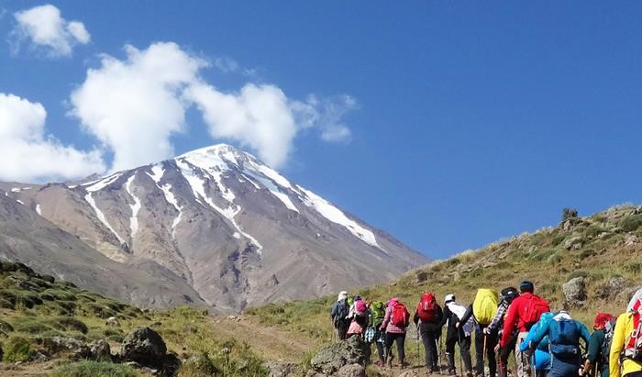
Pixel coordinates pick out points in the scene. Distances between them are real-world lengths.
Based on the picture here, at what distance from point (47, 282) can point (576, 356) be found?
94.1ft

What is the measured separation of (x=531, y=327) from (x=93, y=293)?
3241 centimetres

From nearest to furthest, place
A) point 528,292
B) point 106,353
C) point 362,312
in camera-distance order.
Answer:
1. point 528,292
2. point 106,353
3. point 362,312

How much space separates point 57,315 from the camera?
1941cm

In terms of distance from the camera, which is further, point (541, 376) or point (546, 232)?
point (546, 232)

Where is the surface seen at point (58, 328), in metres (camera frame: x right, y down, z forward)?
(-6.56, 3.50, 15.54)

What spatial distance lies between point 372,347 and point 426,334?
15.1 ft

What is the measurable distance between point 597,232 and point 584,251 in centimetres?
256

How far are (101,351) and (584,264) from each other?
18.9 m

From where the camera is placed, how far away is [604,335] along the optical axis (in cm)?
765

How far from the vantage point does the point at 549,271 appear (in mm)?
24828

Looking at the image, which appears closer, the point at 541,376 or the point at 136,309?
the point at 541,376

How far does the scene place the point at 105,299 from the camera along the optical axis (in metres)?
34.3

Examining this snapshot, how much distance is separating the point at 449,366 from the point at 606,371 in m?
4.74

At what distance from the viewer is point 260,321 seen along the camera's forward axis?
29.4 m

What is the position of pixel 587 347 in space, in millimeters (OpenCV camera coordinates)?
(3297, 1963, 7703)

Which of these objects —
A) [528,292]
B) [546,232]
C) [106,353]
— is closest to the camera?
[528,292]

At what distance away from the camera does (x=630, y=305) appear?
5.71m

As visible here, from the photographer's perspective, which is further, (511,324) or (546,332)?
(511,324)

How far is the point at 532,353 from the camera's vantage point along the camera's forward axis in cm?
860

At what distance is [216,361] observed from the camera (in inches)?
476

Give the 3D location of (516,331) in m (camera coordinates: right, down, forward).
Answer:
(3.06, 2.24, 9.73)

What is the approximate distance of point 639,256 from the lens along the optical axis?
21875mm
